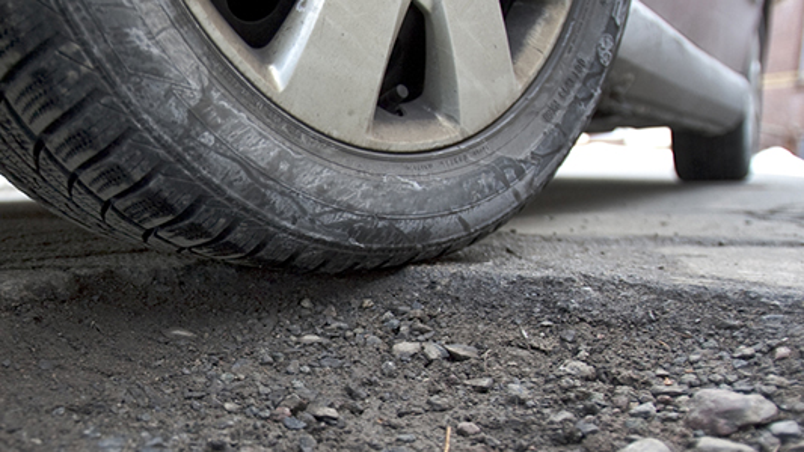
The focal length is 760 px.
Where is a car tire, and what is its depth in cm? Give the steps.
Pixel: (727, 143)
Endpoints: (693, 181), (762, 33)
Size in pixels = √((762 - 693)² + (181 - 33)²) = 163 px
Actual size ≈ 40.9 cm
Depth = focal length × actual size / size in pixels = 760 × 40.9 / 163 = 190.7 cm
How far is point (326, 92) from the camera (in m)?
0.664
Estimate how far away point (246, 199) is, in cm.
61.6
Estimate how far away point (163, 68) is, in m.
0.576
